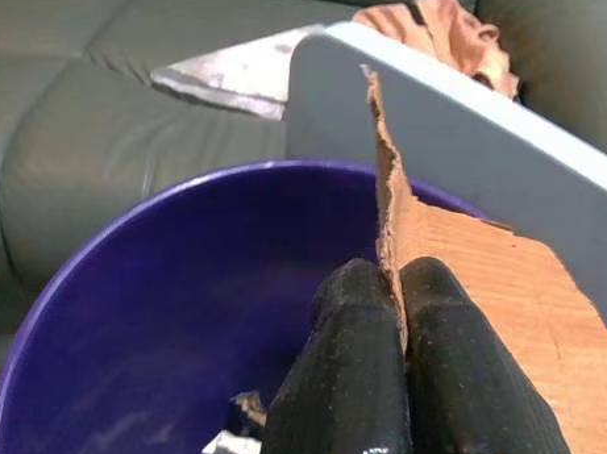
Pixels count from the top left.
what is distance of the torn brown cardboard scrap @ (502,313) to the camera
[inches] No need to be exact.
6 inches
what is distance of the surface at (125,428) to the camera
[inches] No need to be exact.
13 inches
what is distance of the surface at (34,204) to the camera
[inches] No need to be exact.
20 inches
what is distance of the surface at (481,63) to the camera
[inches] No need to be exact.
25 inches
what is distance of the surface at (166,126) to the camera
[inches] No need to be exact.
22 inches
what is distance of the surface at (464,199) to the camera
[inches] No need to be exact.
12 inches
